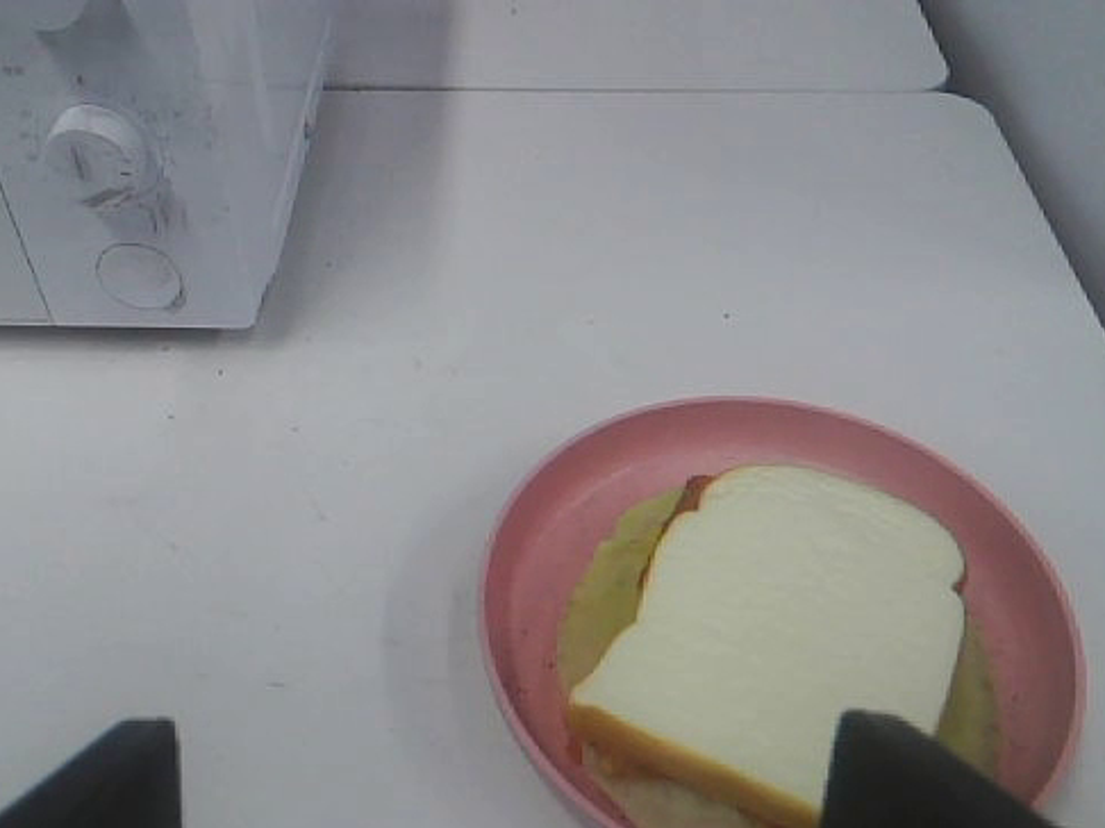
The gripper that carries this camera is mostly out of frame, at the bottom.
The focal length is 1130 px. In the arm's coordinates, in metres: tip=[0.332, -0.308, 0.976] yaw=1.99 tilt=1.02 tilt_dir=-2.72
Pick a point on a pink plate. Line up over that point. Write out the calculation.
Pink plate: at (539, 535)
Where the gripper would land: below the picture
Offset right in the picture ≈ 0.020 m
Offset up in the picture ≈ 0.208 m
Picture right, in the arm's axes = (cos(yaw), sin(yaw)) = (cos(1.99), sin(1.99)) = (-0.407, 0.913)
Picture up, in the arm's axes = (-sin(yaw), cos(yaw)) = (-0.913, -0.407)
Move = offset right · picture right + offset up · picture up = 0.020 · (-0.407, 0.913) + 0.208 · (-0.913, -0.407) = (-0.198, -0.066) m
Goal = tip + move = (0.332, -0.308) + (-0.198, -0.066) = (0.134, -0.374) m
Length of the move = √((-0.198)² + (-0.066)²) = 0.209 m
Lined up to begin with (within 0.02 m)? 0.209 ≥ 0.02, so no
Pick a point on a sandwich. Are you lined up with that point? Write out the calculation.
Sandwich: at (776, 638)
Where the gripper would land: below the picture
Offset right in the picture ≈ 0.093 m
Offset up in the picture ≈ 0.138 m
Picture right, in the arm's axes = (cos(yaw), sin(yaw)) = (cos(1.99), sin(1.99)) = (-0.407, 0.913)
Picture up, in the arm's axes = (-sin(yaw), cos(yaw)) = (-0.913, -0.407)
Move = offset right · picture right + offset up · picture up = 0.093 · (-0.407, 0.913) + 0.138 · (-0.913, -0.407) = (-0.164, 0.029) m
Goal = tip + move = (0.332, -0.308) + (-0.164, 0.029) = (0.168, -0.279) m
Length of the move = √((-0.164)² + 0.029²) = 0.167 m
Lined up (within 0.02 m)? 0.167 ≥ 0.02, so no
